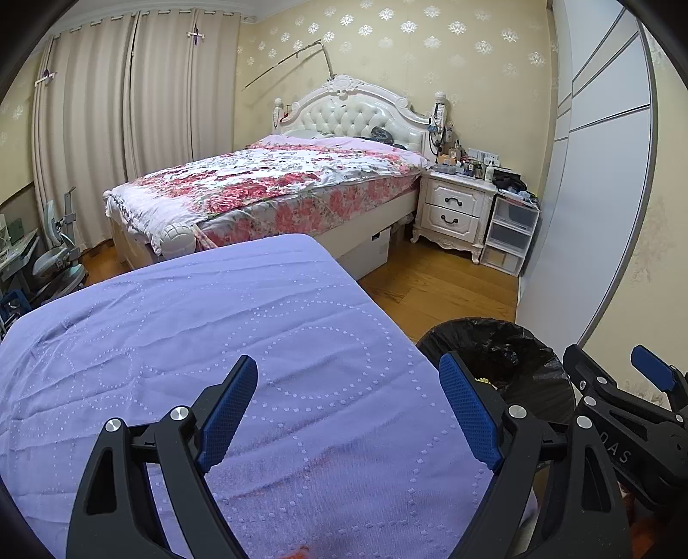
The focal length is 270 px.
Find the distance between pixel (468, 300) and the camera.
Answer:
around 53.9in
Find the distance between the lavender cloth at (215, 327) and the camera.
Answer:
around 10.4in
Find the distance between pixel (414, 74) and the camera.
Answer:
around 63.5in
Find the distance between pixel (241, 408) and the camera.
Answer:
around 3.4in
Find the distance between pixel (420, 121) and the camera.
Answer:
around 69.0in
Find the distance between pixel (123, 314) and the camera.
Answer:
around 10.5in
